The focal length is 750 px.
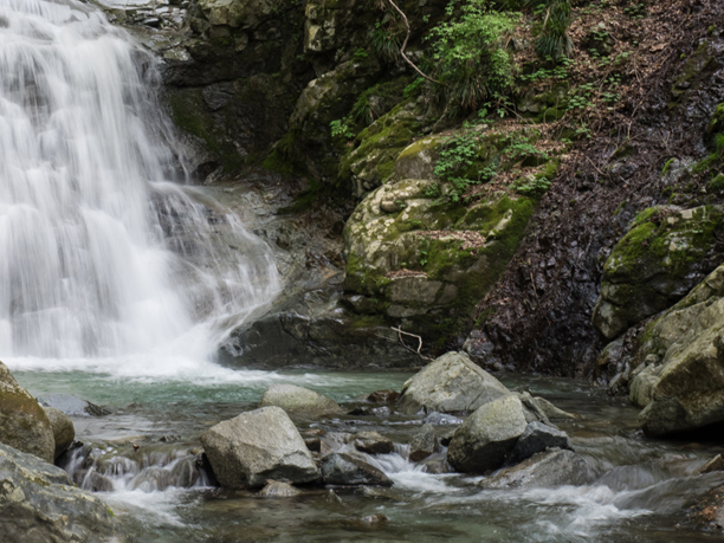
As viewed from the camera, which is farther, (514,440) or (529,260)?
(529,260)

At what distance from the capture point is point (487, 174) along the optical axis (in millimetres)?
12125

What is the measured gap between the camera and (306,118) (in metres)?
16.3

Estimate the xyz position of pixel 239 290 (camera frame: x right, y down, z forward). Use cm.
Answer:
(-223, 35, 1353)

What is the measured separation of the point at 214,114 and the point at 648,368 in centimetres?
1285

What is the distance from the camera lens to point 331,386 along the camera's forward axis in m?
9.75

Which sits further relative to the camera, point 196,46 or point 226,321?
point 196,46

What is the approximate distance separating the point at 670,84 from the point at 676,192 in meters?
2.39

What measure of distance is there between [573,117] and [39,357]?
30.6 feet

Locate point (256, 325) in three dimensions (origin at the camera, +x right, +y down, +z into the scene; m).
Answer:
(-1.67, 0.86, 11.72)

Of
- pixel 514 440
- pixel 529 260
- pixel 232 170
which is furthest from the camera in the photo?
pixel 232 170

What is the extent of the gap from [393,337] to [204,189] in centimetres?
703

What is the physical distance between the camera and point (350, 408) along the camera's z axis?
27.0ft

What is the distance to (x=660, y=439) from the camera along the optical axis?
22.2ft

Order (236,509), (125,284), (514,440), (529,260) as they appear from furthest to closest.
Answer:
(125,284), (529,260), (514,440), (236,509)

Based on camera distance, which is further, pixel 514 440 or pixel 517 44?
pixel 517 44

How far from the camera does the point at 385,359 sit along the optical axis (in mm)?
11271

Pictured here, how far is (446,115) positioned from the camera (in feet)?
44.1

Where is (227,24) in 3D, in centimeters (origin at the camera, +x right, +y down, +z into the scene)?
(-318, -576, 1799)

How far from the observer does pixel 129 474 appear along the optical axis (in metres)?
5.84

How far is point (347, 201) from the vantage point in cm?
1492

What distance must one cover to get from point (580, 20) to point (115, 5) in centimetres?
1167

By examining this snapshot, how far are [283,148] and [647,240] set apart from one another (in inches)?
372
